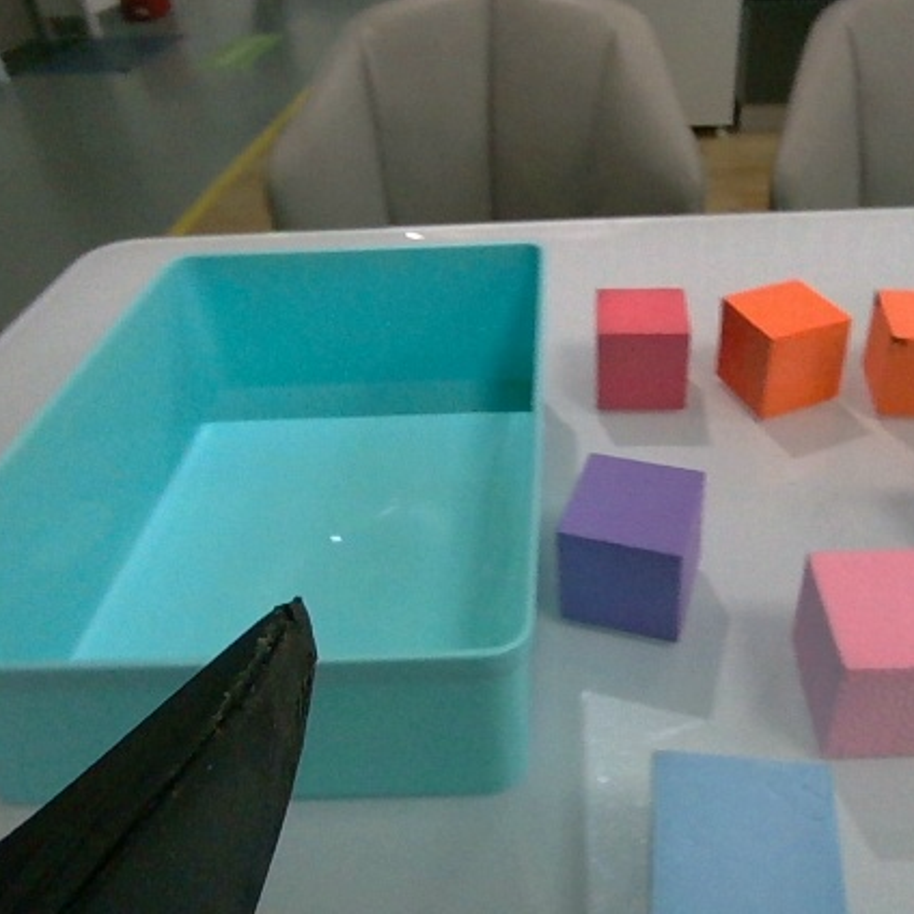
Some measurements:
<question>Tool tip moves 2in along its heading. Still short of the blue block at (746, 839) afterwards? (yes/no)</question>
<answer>Yes</answer>
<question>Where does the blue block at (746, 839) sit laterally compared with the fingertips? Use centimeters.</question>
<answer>5.0 right</answer>
